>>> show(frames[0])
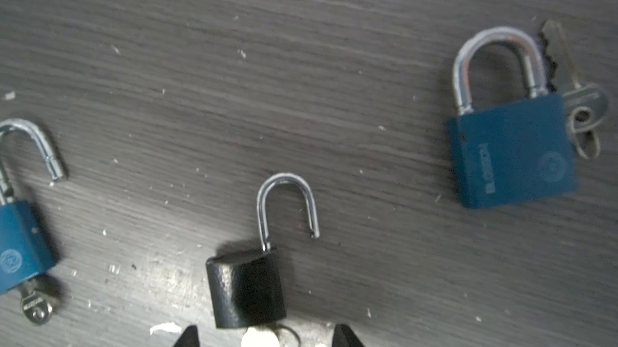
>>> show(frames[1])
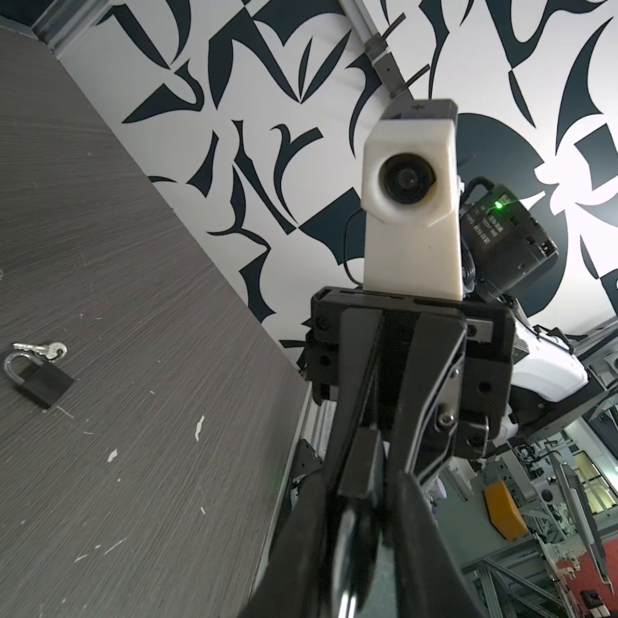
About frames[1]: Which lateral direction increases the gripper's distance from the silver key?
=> right
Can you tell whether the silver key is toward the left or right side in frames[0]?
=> right
